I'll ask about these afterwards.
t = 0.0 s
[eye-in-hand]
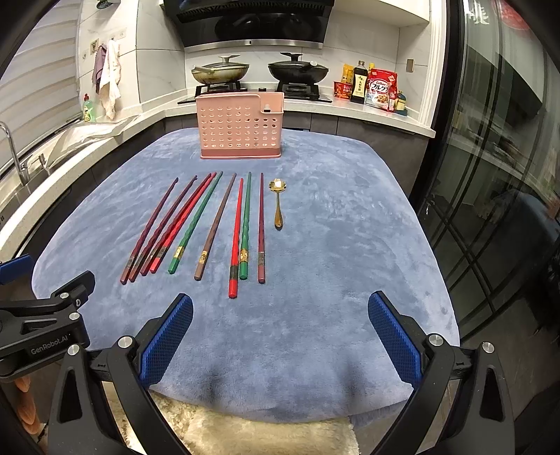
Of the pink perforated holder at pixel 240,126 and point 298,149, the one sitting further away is point 298,149.
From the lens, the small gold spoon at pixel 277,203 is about 34cm away.
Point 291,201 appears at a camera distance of 35cm.
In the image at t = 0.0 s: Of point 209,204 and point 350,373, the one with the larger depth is point 209,204.
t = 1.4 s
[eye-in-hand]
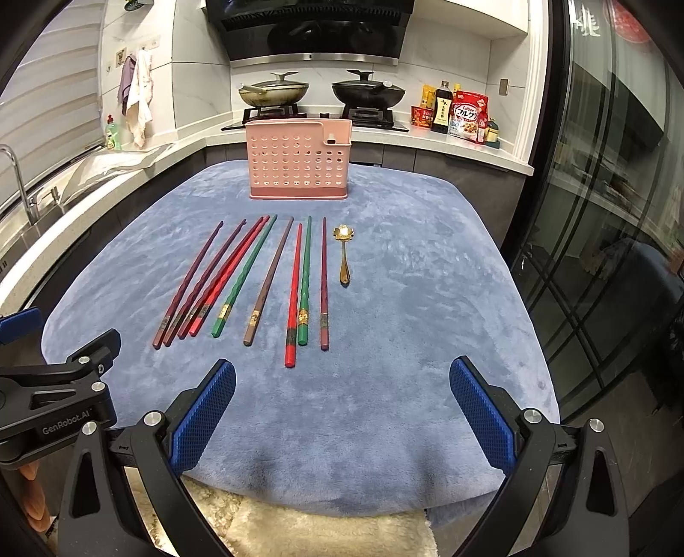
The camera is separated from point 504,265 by 36cm.
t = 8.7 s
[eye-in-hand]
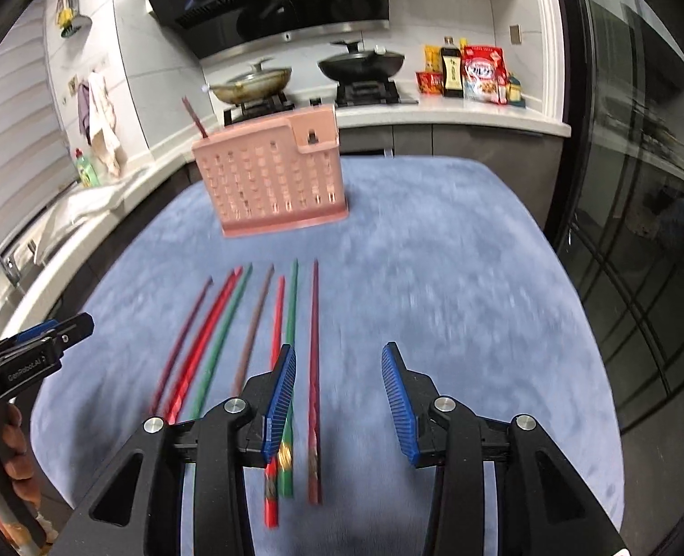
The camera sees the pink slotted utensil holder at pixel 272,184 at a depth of 33cm.
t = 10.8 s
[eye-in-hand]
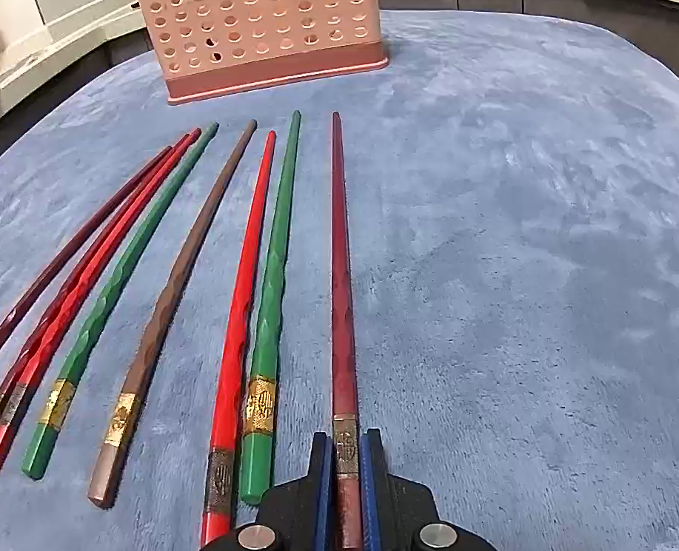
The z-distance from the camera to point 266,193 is 22cm.
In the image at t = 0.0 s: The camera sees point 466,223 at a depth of 72cm.
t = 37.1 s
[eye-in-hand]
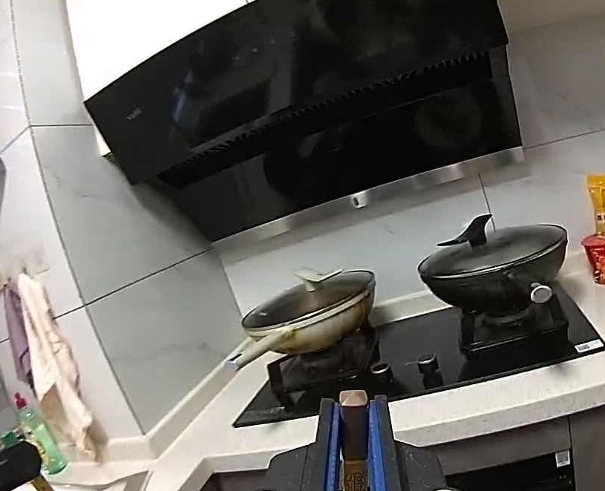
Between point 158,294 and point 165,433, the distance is 34cm.
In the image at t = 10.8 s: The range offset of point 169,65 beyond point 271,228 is 14cm.
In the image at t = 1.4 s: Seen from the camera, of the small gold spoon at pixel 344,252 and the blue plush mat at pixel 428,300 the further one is the small gold spoon.
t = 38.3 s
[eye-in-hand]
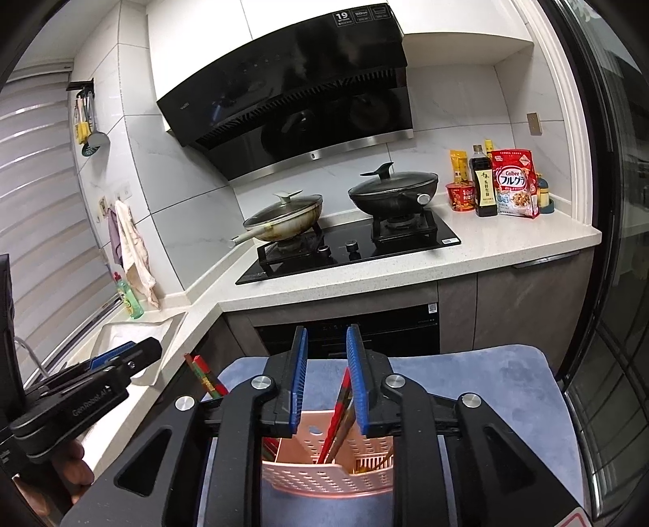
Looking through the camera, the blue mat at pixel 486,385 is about 32cm away.
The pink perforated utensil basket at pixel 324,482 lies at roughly 21cm from the camera.
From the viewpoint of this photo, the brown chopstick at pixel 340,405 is 20cm away.
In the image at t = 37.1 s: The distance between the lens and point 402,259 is 124cm.
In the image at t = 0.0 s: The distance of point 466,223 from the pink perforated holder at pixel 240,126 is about 99cm.
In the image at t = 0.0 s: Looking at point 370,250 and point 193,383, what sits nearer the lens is point 193,383.
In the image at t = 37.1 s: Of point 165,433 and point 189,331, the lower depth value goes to point 165,433.
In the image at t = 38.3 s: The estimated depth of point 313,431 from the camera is 26cm.
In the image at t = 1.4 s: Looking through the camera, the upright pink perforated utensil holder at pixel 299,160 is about 43cm away.
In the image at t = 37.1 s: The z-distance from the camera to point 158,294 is 110cm.
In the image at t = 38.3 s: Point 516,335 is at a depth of 66cm.
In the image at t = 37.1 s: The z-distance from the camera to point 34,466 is 17cm.
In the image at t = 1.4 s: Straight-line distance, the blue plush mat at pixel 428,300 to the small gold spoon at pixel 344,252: 13cm.
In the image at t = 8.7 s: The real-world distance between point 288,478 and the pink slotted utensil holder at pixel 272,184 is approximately 31cm.
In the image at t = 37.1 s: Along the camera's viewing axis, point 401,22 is 78cm out.
